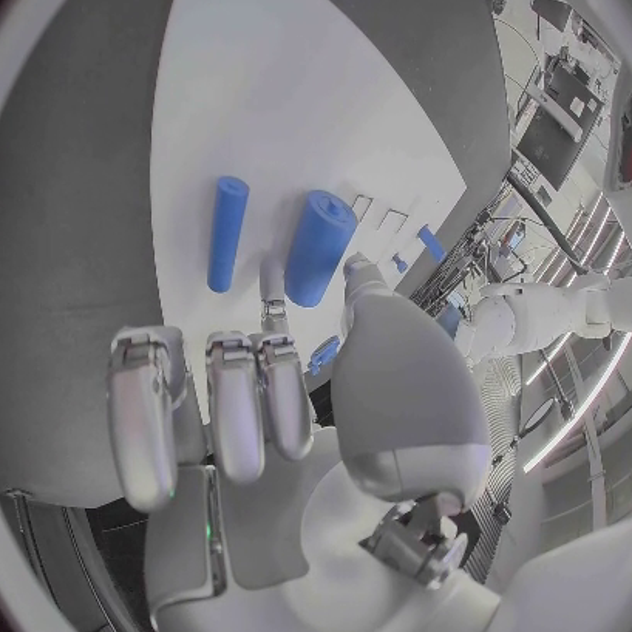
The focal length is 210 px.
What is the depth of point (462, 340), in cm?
31.9
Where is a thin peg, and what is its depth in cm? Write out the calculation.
Location: (227, 234)
Opposite edges: (219, 293), (234, 178)
Size in the image = sqrt((234 - 219)^2 + (293 - 178)^2) = 116 px
Actual size: about 5.2 cm
Depth = focal length * actual size / size in the image = 210 * 5.2 / 116 = 9.4 cm
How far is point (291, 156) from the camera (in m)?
0.098
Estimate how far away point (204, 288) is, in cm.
12.1
